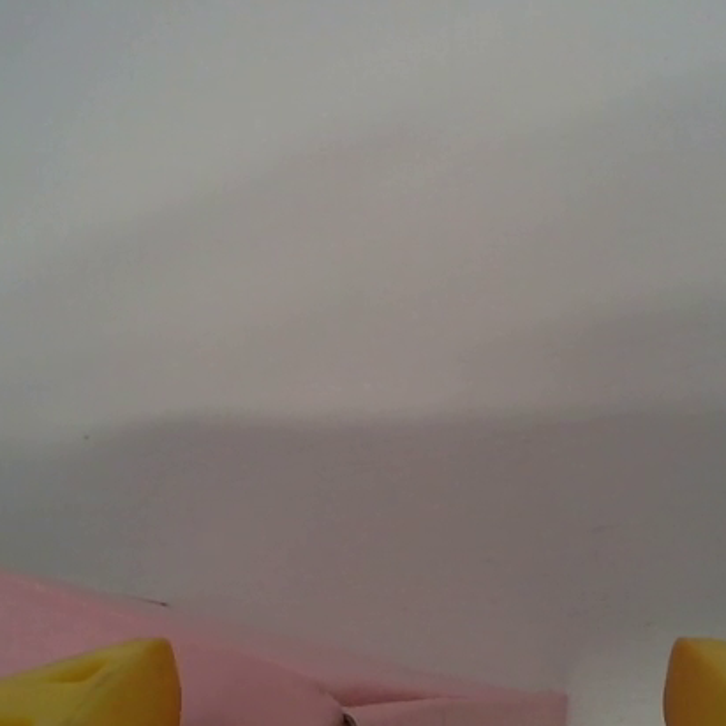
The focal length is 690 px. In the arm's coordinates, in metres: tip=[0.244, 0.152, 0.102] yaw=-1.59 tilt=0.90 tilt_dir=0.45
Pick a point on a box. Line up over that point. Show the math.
Box: pixel (261, 705)
Going straight down, the gripper lands at: (616, 649)
Offset right in the picture ≈ -0.024 m
Offset up in the picture ≈ -0.005 m
Picture right, in the arm's axes = (cos(yaw), sin(yaw)) = (cos(-1.59), sin(-1.59)) = (-0.019, -1.000)
Picture up, in the arm's axes = (-sin(yaw), cos(yaw)) = (1.000, -0.019)
Move = offset right * picture right + offset up * picture up = -0.024 * (-0.019, -1.000) + (-0.005) * (1.000, -0.019) = (-0.005, 0.024) m
New position = tip + move = (0.244, 0.152) + (-0.005, 0.024) = (0.239, 0.176) m
Length of the move = sqrt((-0.005)^2 + 0.024^2) = 0.025 m
Lined up before moving (within 0.02 m)? 0.025 >= 0.02, so no
